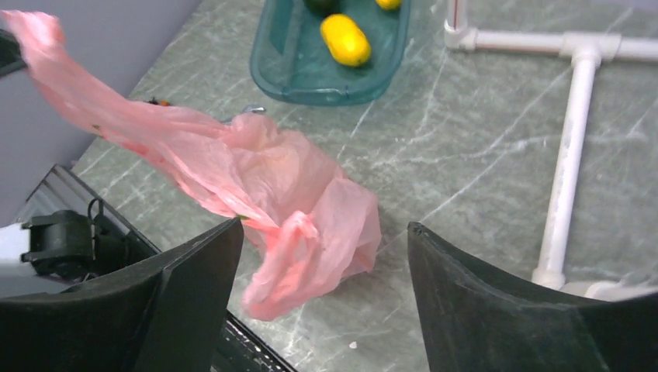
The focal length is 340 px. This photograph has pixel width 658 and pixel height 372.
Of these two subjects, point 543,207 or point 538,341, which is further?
point 543,207

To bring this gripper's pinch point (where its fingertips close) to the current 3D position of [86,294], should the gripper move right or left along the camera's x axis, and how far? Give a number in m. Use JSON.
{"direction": "left", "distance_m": 0.045}

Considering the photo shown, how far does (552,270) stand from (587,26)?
1.257ft

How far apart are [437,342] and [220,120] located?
61.0cm

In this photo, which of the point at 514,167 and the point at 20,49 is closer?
the point at 20,49

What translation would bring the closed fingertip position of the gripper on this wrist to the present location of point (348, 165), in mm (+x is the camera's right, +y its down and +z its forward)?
(27, -49, 386)

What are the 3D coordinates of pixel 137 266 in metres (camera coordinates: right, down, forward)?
(-0.054, 0.023, 0.091)

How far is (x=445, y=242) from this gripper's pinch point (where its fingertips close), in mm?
56

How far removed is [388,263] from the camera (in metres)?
0.471

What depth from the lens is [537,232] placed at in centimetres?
43.5

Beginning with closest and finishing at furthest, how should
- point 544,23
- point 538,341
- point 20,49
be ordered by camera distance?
point 538,341, point 20,49, point 544,23

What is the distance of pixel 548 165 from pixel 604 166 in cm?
6.6

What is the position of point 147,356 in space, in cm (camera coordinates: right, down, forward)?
(-4.3, 3.9, 7.6)

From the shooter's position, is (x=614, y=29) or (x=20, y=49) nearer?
(x=20, y=49)

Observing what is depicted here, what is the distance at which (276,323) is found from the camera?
485 mm

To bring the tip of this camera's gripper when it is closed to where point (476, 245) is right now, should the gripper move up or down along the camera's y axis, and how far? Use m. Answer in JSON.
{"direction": "down", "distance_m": 0.063}

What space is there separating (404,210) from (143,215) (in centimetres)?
46.7

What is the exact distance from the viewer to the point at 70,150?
0.724 m

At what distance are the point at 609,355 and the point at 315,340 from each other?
18.39 inches

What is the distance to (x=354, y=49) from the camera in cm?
54.2

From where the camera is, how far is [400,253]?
1.545 feet

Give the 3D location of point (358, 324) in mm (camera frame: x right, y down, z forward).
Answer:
(31, 190, 455)

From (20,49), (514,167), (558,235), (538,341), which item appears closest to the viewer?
(538,341)

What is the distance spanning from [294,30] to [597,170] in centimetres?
55.1

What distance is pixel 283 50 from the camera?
62.2cm

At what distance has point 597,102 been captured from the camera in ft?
1.529

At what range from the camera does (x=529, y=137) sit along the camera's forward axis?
1.561 feet
